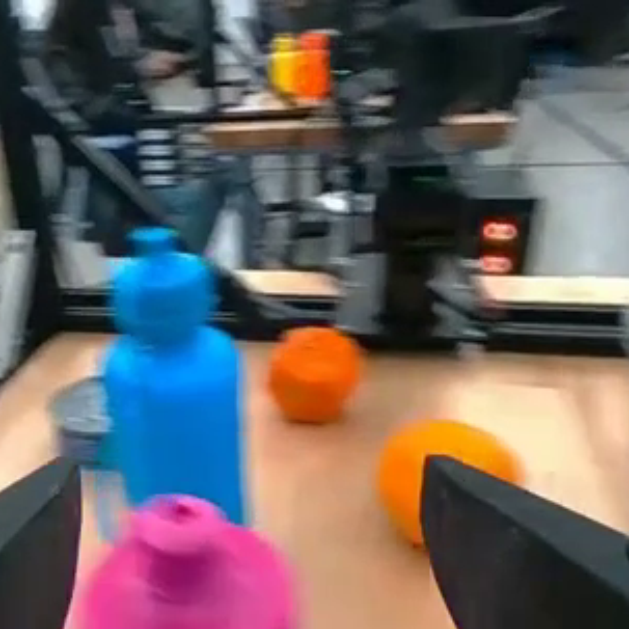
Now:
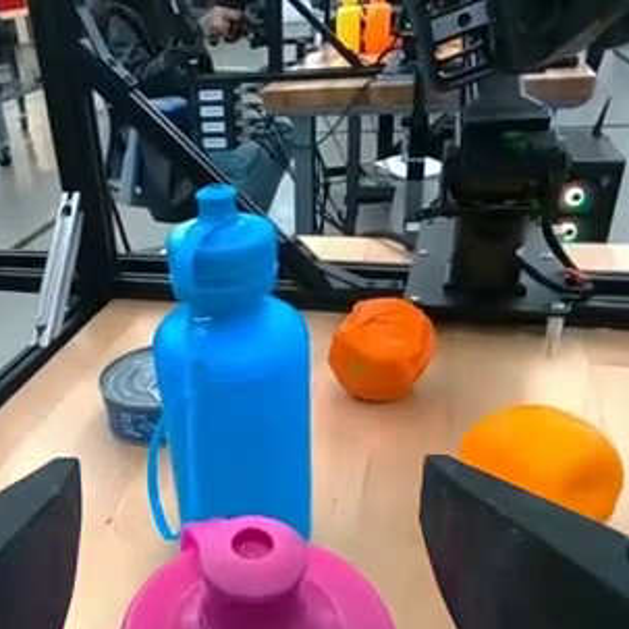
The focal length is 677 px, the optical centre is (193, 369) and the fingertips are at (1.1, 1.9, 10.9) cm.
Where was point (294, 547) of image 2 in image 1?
[215, 520]
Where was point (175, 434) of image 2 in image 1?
[124, 456]
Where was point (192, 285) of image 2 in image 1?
[135, 317]
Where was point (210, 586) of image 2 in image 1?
[148, 549]
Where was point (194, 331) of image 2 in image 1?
[138, 359]
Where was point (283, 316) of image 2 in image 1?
[219, 345]
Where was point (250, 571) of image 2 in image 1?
[177, 534]
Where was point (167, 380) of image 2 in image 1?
[115, 407]
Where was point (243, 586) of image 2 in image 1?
[171, 544]
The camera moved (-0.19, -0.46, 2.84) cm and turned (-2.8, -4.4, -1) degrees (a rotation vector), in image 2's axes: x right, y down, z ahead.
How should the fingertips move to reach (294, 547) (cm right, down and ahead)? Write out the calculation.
In image 1: (215, 520)
Lens distortion: small
Corrected for the turn = (215, 520) rotated by (2.8, 4.4, 1) degrees = (264, 487)
Parallax in y = 487 - 547 = -60 px
Pixels from centre = 487 - 369 = 118 px
Depth = (focal length × move down - pixels from centre × move ahead) / parallax = (677 × (-0.46) - 118 × 2.84) / (-60) = (-311.42 - 335.12) / (-60) = -646.54 / (-60) = 10.8 cm
Right of the camera = (x - centre x) × depth / focal length = (294 - 193) × 10.8 / 677 = 1.6 cm
Down from the camera = (y - centre y) × depth / focal length = (547 - 369) × 10.8 / 677 = 2.8 cm
Offset = (right, down, depth) - fingertips = (1.6, 2.8, 10.8) - (1.1, 1.9, 10.9) = (0.5, 0.9, -0.1) cm
Would closing now pinch that exact spot? yes
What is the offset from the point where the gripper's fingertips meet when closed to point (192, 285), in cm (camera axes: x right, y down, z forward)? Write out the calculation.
In image 1: (135, 317)
Lens distortion: small
Corrected for the turn = (135, 317) rotated by (2.8, 4.4, 1) degrees = (188, 283)
Parallax in x = 188 - 192 = -4 px, too small to triangulate
Estimated depth ≈ 27.8 cm
Right of the camera = (x - centre x) × depth / focal length = (192 - 193) × 27.8 / 677 = 0.0 cm
Down from the camera = (y - centre y) × depth / focal length = (285 - 369) × 27.8 / 677 = -3.4 cm
Offset = (right, down, depth) - fingertips = (0.0, -3.4, 27.8) - (1.1, 1.9, 10.9) = (-1.1, -5.3, 16.9) cm
Would closing now pinch that exact spot? no
